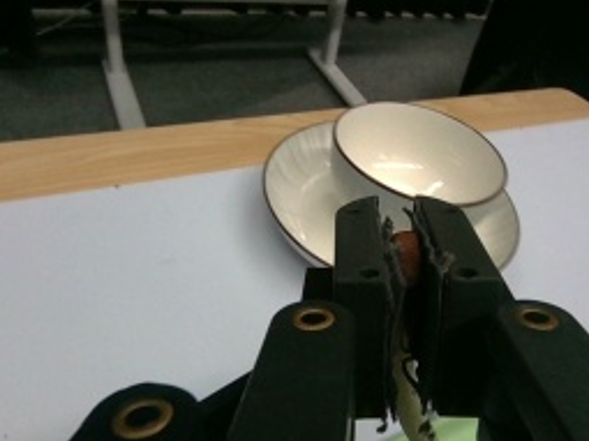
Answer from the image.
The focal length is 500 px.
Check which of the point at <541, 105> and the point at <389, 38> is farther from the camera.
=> point at <389, 38>
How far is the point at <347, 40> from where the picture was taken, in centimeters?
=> 209.9
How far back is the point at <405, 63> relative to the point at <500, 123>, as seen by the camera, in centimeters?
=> 146.9
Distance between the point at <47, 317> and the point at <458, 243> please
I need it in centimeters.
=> 25.1
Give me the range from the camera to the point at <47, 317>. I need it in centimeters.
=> 27.6
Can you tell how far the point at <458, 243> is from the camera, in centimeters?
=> 8.7
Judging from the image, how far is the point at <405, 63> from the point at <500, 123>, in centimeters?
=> 157.9
